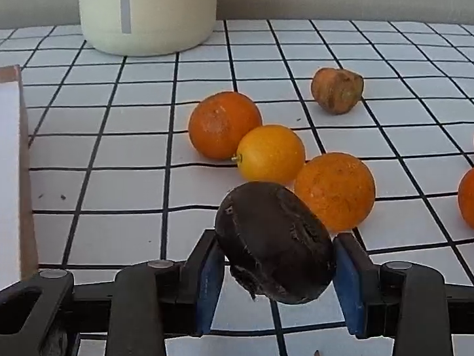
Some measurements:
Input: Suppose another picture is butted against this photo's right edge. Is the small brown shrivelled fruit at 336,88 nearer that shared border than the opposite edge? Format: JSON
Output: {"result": "yes"}
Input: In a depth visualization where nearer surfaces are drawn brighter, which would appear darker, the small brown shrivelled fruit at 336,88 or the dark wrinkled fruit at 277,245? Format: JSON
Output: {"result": "the small brown shrivelled fruit"}
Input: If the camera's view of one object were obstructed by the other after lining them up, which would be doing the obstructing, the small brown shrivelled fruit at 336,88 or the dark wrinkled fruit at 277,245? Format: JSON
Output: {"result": "the dark wrinkled fruit"}
